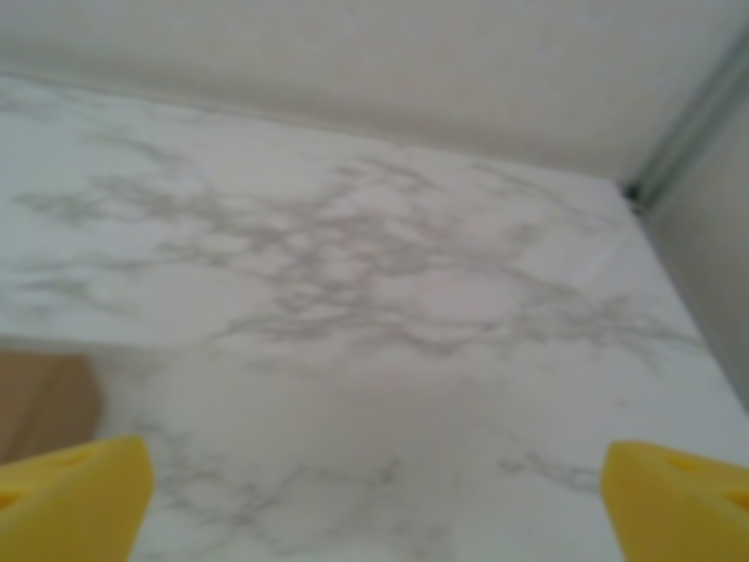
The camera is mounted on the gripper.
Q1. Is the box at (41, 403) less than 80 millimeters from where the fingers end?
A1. No.

